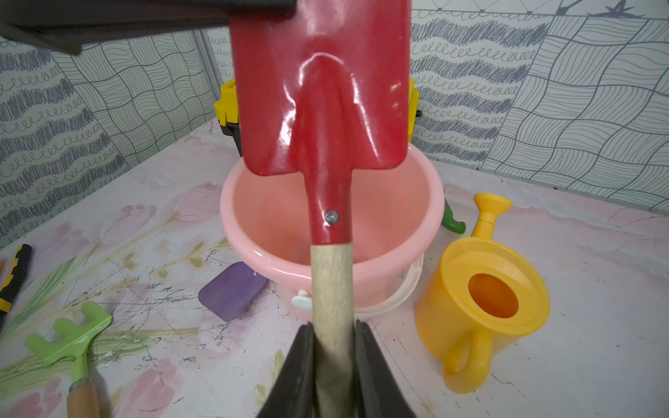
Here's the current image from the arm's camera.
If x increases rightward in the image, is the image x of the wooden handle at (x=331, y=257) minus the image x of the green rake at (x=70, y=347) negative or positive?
positive

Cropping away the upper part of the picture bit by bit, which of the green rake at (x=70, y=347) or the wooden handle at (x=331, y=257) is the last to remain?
the green rake

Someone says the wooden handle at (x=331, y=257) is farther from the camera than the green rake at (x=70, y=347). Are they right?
no

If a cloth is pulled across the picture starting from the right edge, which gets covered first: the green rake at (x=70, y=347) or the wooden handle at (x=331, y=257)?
the wooden handle

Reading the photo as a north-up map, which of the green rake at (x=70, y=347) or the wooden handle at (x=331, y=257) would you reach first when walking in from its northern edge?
the wooden handle

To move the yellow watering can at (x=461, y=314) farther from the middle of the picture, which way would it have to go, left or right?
right

